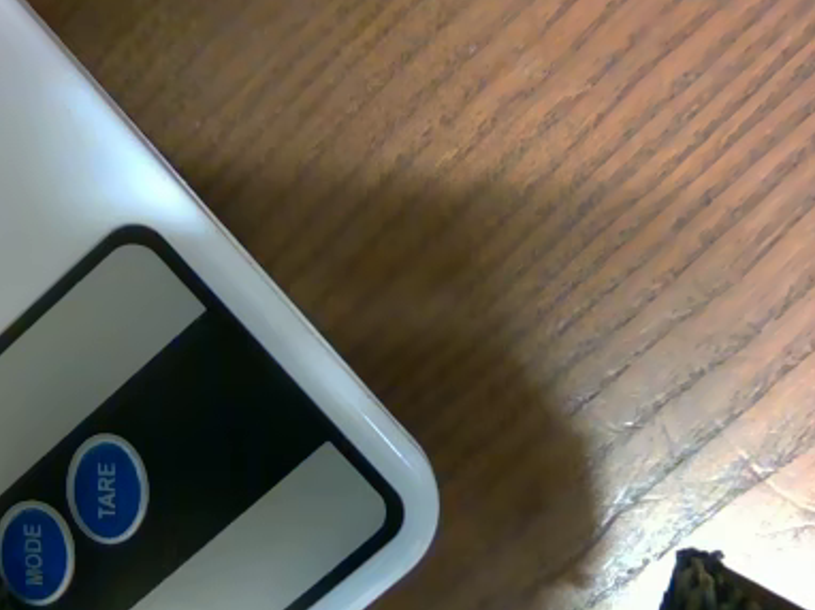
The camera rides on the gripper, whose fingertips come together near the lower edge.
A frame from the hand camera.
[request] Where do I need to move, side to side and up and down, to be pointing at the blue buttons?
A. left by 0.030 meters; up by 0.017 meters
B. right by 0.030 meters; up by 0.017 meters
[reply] A.
